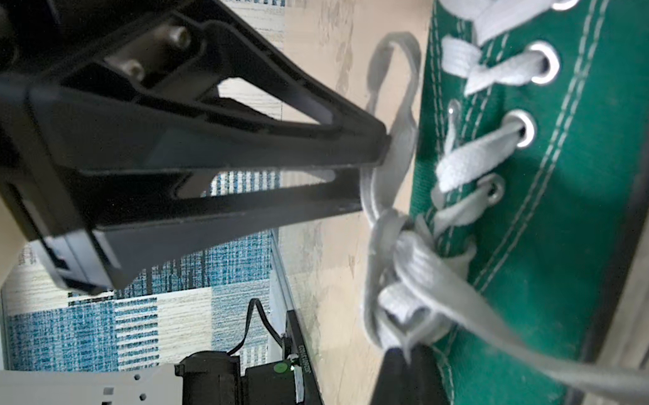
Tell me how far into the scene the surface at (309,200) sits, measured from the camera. 13 centimeters
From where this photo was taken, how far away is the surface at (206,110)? 12 centimeters
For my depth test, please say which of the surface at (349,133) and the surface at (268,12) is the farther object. The surface at (268,12)
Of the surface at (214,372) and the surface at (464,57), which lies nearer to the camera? The surface at (464,57)
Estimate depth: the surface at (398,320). 12 centimeters
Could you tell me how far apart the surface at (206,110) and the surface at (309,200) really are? 4 centimeters
